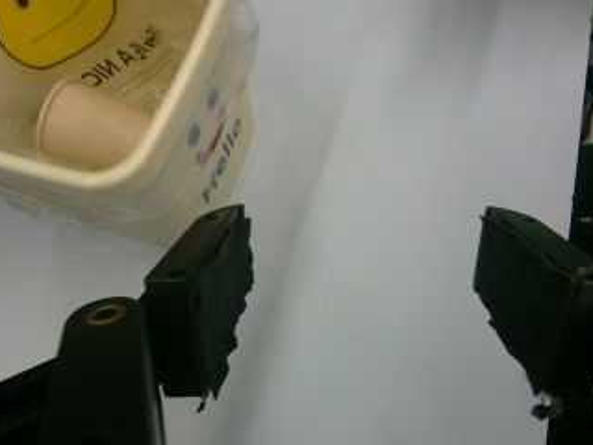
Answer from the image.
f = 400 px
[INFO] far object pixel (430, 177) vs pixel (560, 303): pixel (430, 177)
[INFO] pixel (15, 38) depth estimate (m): 0.285
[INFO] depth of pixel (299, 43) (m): 0.394
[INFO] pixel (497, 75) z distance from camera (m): 0.367
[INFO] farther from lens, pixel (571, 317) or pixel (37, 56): pixel (37, 56)
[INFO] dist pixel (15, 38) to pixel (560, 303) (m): 0.349
